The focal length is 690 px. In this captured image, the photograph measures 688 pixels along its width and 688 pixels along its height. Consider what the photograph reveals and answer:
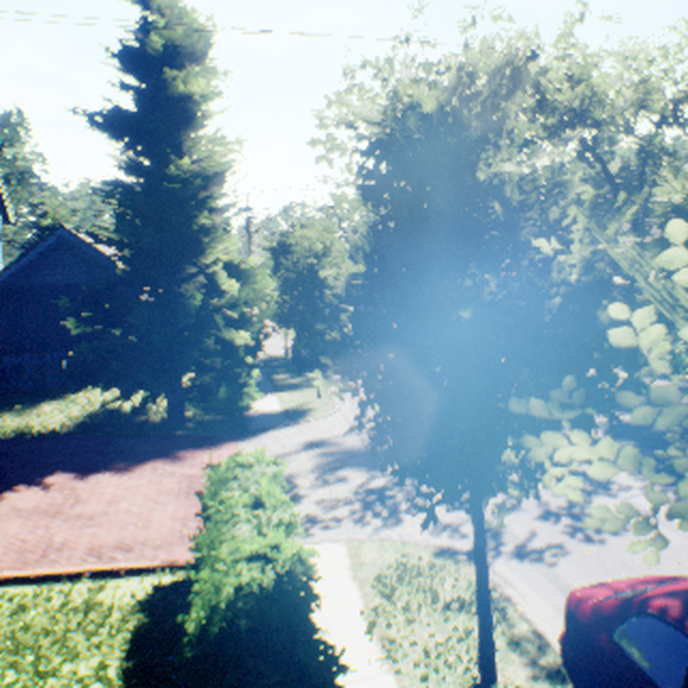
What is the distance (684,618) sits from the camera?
5.97 m

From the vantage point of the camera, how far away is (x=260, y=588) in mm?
7167

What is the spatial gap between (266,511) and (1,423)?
17.3 m

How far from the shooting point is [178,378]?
2163 centimetres

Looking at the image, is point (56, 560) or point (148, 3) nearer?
point (56, 560)

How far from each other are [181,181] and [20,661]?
15.4 metres

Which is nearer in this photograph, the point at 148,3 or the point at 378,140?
the point at 378,140

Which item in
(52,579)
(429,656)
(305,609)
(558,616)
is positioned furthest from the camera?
(52,579)

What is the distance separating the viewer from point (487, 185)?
745cm

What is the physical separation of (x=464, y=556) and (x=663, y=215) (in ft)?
42.6

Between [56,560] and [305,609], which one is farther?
[56,560]

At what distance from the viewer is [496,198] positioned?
7.94 m

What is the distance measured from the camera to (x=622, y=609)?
21.9 feet

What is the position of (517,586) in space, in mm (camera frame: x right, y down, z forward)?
(2650, 3517, 10717)

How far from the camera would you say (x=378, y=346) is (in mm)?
7469

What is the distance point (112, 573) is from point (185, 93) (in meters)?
14.4

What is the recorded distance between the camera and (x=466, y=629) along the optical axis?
370 inches

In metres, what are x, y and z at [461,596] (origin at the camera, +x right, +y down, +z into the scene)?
(1.70, 3.41, 10.11)

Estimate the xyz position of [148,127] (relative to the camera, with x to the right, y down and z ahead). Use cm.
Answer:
(-604, -690, 2175)

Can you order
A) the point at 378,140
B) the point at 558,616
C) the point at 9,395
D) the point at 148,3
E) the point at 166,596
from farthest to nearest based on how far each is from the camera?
the point at 9,395 > the point at 148,3 > the point at 166,596 > the point at 558,616 > the point at 378,140

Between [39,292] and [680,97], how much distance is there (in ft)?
92.7

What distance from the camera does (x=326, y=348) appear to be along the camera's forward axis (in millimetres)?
7231

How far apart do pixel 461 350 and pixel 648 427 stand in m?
13.4
